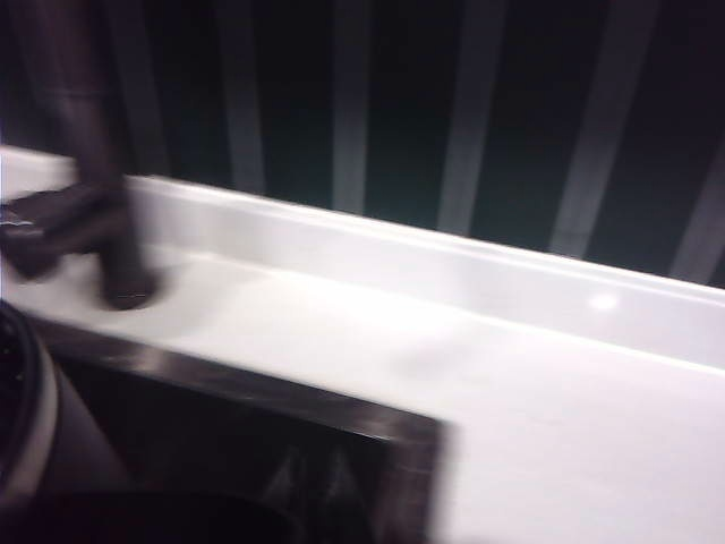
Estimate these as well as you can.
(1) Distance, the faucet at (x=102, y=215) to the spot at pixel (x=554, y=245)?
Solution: roughly 28.5 centimetres
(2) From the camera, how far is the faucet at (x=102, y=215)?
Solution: roughly 30.3 centimetres
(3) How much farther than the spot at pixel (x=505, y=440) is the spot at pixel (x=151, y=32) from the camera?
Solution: roughly 5.3 centimetres
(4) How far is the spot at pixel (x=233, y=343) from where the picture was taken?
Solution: roughly 33.3 centimetres
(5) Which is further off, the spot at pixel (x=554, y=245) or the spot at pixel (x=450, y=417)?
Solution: the spot at pixel (x=554, y=245)
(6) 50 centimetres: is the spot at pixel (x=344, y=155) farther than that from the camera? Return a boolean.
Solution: false
